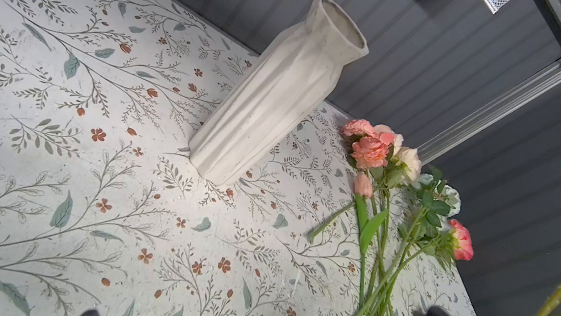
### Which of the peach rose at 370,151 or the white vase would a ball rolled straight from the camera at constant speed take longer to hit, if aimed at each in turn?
the peach rose

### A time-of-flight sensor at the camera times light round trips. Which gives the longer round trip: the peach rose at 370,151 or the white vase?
the peach rose

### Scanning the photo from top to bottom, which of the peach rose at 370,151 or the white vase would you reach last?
the peach rose

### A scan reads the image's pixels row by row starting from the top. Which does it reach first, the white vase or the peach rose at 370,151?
the white vase

